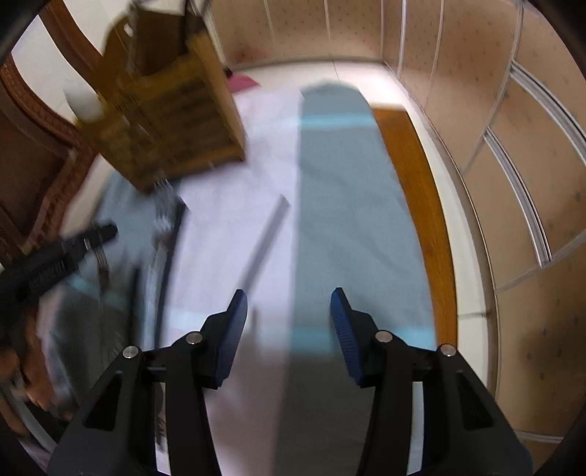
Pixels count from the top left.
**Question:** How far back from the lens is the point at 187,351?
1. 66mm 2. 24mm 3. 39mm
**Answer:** 1

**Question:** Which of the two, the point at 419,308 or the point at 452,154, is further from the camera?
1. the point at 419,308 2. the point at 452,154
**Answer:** 2

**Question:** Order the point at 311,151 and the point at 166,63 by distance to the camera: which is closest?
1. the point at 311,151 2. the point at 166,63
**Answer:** 2

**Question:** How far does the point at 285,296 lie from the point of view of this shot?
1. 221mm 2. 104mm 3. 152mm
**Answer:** 3

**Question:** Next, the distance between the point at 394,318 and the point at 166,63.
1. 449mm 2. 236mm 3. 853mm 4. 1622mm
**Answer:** 2

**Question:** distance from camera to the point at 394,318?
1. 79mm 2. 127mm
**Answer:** 2

